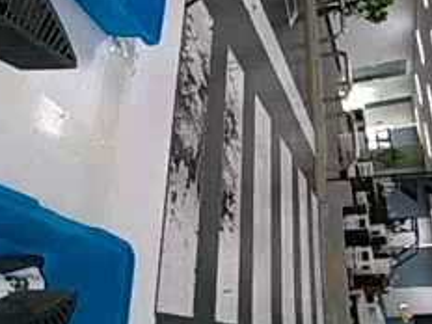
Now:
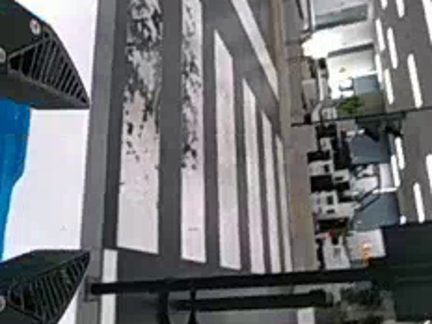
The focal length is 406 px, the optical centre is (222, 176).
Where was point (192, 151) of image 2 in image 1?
[230, 214]
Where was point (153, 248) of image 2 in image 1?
[189, 312]
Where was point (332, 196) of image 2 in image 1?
[367, 252]
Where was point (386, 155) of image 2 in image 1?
[425, 209]
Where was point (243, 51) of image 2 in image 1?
[281, 110]
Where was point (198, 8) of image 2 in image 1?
[241, 77]
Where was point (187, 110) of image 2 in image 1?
[226, 175]
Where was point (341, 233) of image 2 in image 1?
[376, 291]
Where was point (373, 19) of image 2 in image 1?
[411, 73]
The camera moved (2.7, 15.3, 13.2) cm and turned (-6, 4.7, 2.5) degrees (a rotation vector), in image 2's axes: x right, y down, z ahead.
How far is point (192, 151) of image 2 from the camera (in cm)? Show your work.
Match in image 1: (230, 214)
Lens distortion: small
Without the rotation = (230, 214) rotated by (6, -4.7, -2.5) degrees = (197, 172)
Disparity in y = 172 - 151 = 21 px
Pixels from centre = 172 - 176 = -4 px
Depth = (focal length × move down - pixels from centre × move ahead) / disparity = (406 × 15.3 - (-4) × 13.2) / 21 = (6211.8 - (-52.8)) / 21 = 6264.6 / 21 = 298.3 cm
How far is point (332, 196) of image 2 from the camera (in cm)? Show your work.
Match in image 1: (367, 252)
Lens distortion: small
Without the rotation = (367, 252) rotated by (6, -4.7, -2.5) degrees = (331, 202)
Disparity in y = 202 - 196 = 6 px, too small to triangulate
Depth by eye ≈ 962.1 cm
